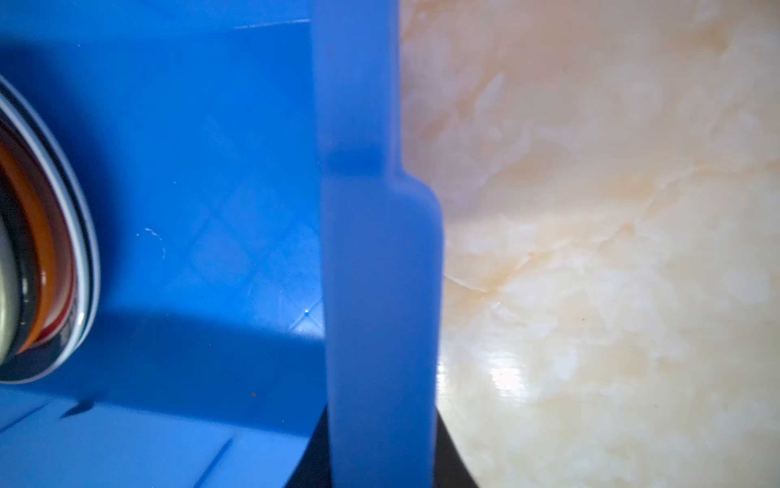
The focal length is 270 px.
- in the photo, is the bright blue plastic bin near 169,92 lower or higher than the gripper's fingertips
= higher
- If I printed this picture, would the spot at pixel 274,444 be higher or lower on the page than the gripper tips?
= lower
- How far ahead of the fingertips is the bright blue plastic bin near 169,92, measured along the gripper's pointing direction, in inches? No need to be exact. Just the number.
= 4
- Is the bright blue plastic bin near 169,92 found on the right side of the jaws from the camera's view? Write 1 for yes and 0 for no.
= 0
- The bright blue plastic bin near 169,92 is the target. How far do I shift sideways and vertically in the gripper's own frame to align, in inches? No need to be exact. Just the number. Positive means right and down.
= [-4, -3]
